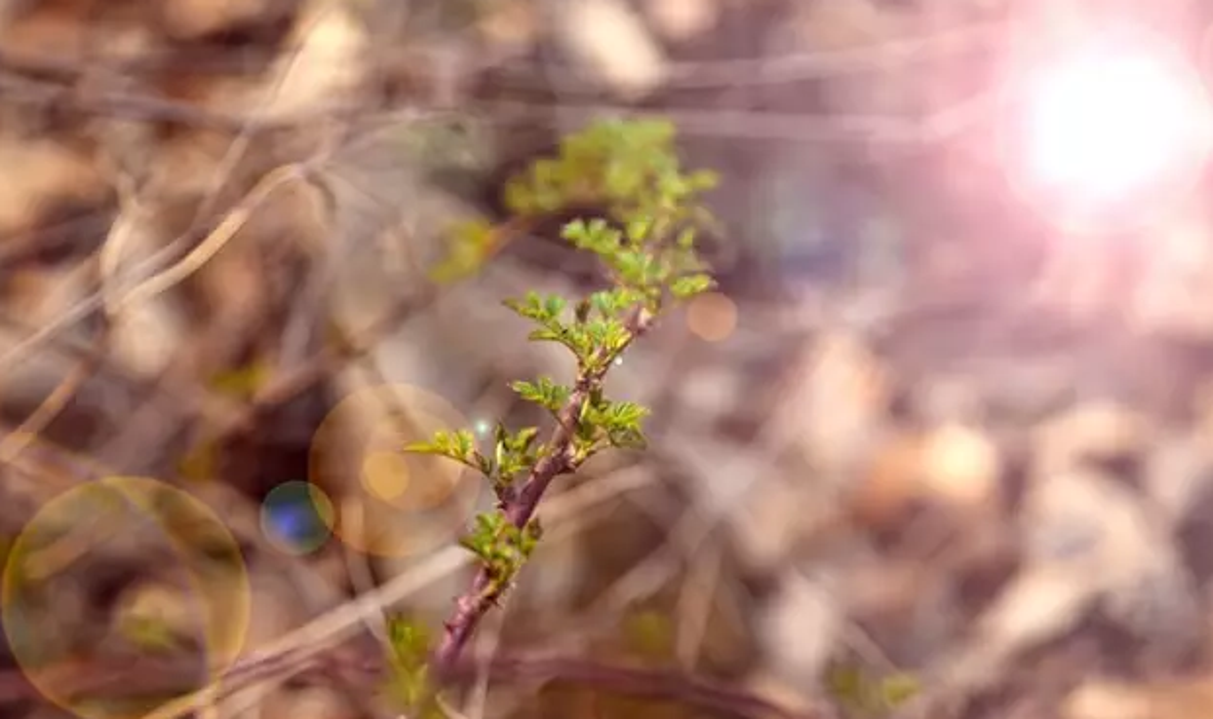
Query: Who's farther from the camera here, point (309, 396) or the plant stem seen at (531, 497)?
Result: Looks like point (309, 396).
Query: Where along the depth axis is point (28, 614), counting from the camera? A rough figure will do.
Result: It's roughly 59 centimeters from the lens.
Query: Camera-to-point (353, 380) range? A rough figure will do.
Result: Its depth is about 63 centimeters.
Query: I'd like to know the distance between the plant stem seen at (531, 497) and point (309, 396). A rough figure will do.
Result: Around 22 centimeters.
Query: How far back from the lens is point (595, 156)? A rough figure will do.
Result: 58 centimeters, roughly.
